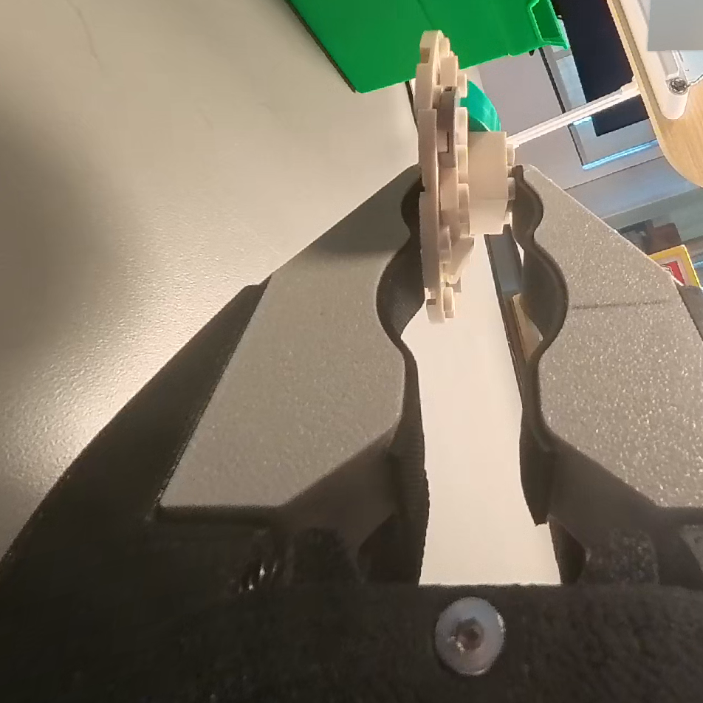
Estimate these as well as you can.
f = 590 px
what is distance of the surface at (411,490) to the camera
The camera is 83 millimeters from the surface at (411,490).
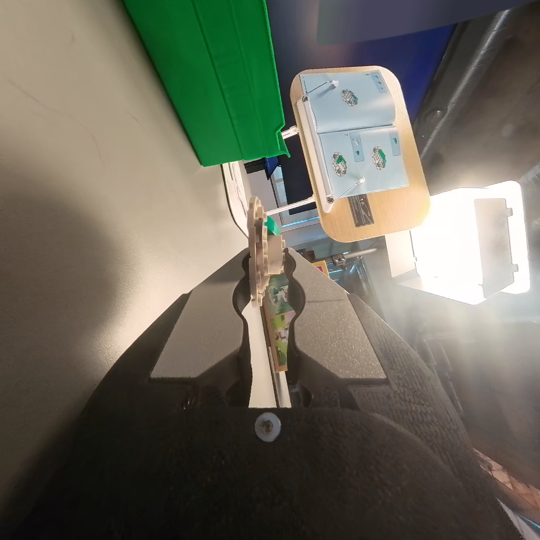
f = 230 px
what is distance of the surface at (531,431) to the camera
The camera is 2704 millimeters from the surface at (531,431).
